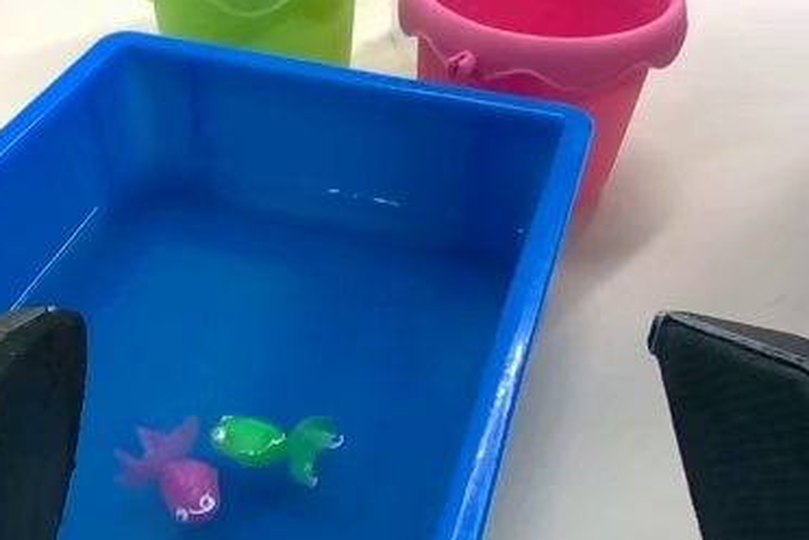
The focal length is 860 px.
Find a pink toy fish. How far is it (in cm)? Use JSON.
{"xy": [188, 484], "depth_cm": 26.0}
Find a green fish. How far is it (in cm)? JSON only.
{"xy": [246, 440], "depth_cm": 26.8}
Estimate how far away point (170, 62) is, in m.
0.33
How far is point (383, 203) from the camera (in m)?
0.35
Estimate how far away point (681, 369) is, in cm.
9.6
